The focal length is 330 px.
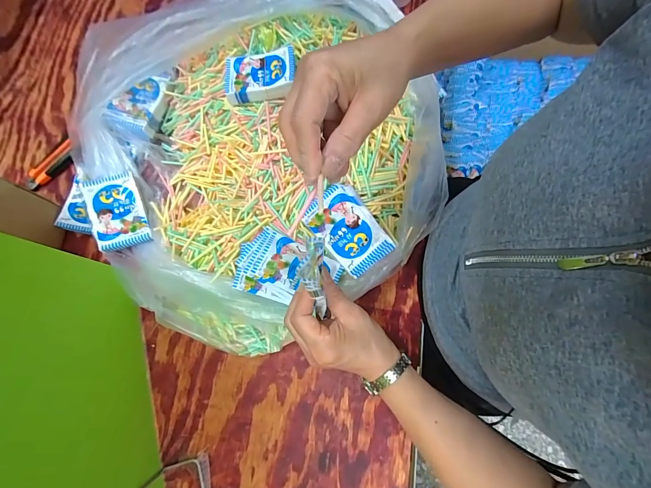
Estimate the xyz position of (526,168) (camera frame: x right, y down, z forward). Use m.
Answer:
(0.142, -0.053, 0.236)

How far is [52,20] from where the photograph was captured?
653mm

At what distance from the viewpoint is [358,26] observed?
0.52m

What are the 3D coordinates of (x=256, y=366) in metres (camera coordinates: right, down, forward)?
(-0.097, 0.172, 0.468)

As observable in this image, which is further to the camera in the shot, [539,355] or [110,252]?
[110,252]

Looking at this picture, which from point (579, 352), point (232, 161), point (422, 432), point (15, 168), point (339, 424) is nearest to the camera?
point (579, 352)

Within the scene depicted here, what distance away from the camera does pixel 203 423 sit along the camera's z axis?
1.491 feet

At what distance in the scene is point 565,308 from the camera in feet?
0.65

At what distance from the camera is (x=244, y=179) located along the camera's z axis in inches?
19.25

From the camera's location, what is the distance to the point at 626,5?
0.715 ft

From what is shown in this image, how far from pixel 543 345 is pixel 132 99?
622 millimetres

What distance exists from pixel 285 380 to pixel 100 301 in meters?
0.46

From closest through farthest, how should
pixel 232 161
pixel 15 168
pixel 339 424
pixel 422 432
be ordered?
pixel 422 432 < pixel 339 424 < pixel 232 161 < pixel 15 168

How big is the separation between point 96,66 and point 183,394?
1.627 ft

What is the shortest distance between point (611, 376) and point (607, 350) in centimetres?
1.3

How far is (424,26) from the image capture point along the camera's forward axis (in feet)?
0.81

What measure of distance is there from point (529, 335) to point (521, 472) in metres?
0.16

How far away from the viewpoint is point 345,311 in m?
0.33

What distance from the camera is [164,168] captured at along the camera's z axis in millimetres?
533

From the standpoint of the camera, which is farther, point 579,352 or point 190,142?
point 190,142

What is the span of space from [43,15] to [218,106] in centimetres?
46.2

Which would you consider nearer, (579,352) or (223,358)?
(579,352)

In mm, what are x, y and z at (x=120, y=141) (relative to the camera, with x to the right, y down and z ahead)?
(-325, -163, 530)
